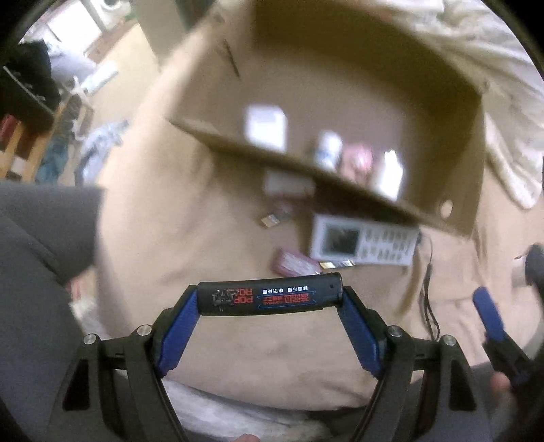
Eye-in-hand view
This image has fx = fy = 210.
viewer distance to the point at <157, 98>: 23cm
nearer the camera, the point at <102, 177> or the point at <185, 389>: the point at <185, 389>
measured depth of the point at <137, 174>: 21cm
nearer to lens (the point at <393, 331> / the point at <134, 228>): the point at <393, 331>
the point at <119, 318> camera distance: 19cm
